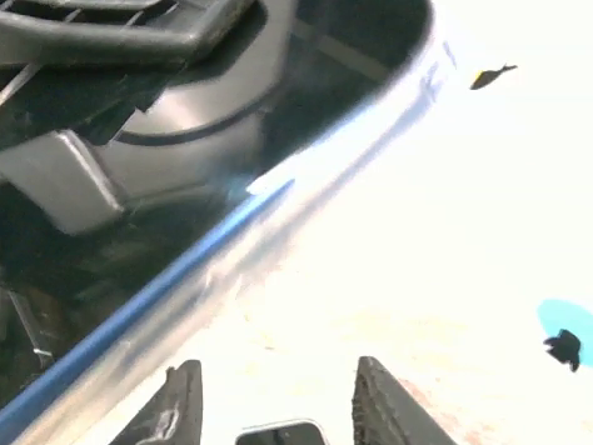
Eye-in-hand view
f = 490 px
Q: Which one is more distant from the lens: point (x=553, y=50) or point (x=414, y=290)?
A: point (x=414, y=290)
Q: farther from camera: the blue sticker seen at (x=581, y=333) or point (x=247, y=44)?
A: the blue sticker seen at (x=581, y=333)
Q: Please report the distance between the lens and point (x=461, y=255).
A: 632mm
